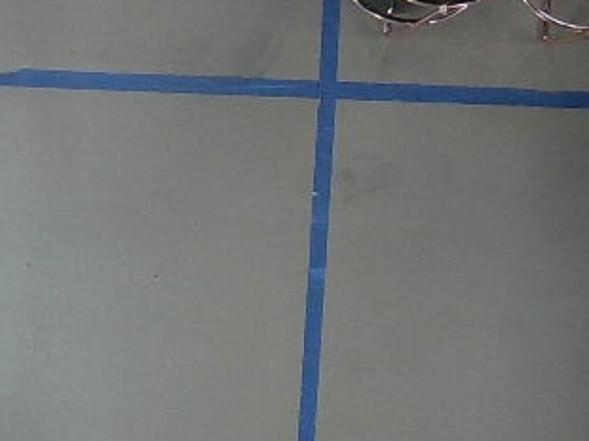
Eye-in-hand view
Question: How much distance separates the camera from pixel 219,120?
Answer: Approx. 49.3 centimeters.

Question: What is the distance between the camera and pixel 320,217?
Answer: Approx. 50.3 centimeters.

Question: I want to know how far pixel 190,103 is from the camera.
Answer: Approx. 49.1 centimeters.

